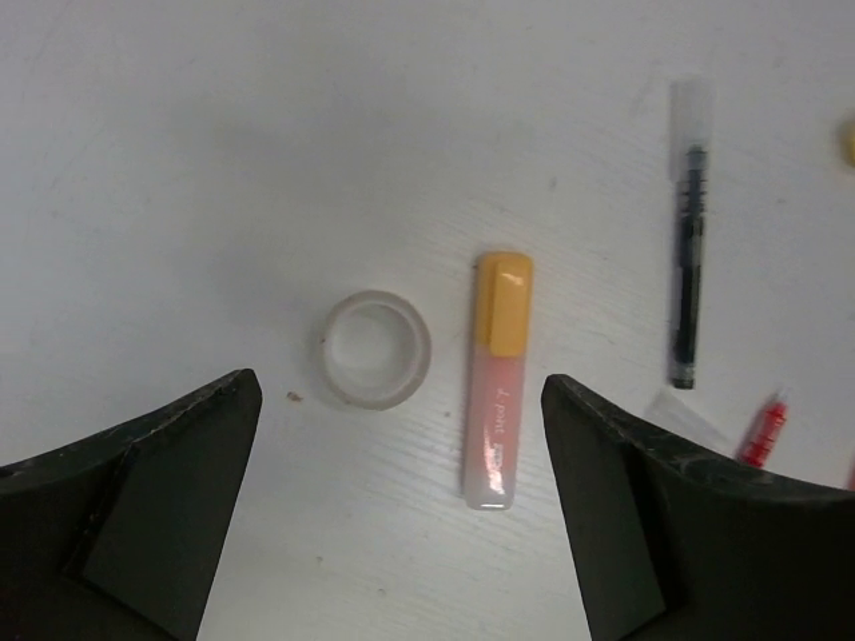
Q1. Exercise: find the lateral displacement from the fingertips to the orange highlighter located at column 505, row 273.
(1) right 4 centimeters (2) left 4 centimeters
A1. (1) right 4 centimeters

Q2. Would a 10 centimeters advance of the TCP along its approach vector fall short of the orange highlighter?
(1) Yes (2) No
A2. (2) No

